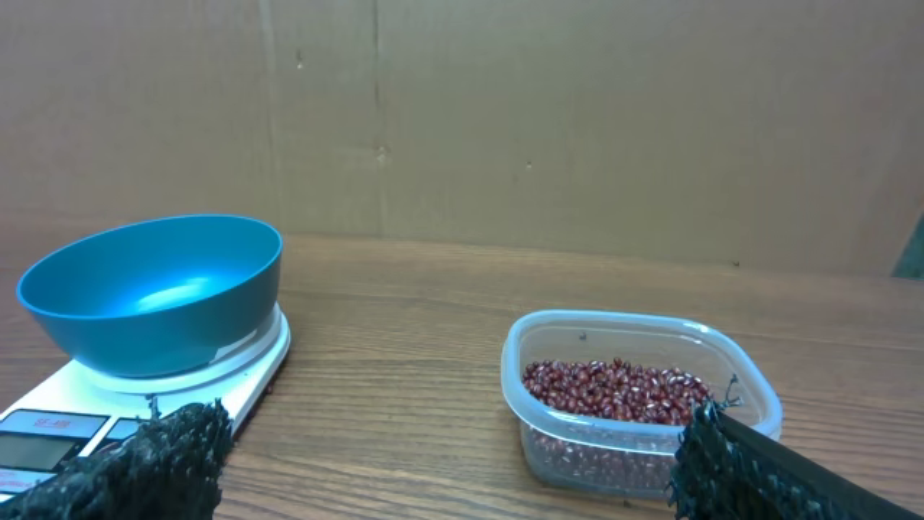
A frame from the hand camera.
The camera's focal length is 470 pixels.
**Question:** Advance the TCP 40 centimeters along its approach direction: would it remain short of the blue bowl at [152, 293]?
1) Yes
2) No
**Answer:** 2

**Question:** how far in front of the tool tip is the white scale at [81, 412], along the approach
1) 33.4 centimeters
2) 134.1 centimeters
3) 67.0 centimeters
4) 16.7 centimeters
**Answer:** 4

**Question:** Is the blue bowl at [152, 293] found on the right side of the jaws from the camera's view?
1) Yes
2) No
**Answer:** 2

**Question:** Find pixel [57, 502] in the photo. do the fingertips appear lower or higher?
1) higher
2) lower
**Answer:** 1

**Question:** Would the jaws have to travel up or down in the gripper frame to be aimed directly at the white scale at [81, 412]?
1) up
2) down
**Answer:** 2

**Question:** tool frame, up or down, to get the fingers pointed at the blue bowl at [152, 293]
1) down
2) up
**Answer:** 1

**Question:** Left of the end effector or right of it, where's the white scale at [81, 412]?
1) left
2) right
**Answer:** 1

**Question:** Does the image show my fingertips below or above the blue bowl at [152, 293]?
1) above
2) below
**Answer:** 2

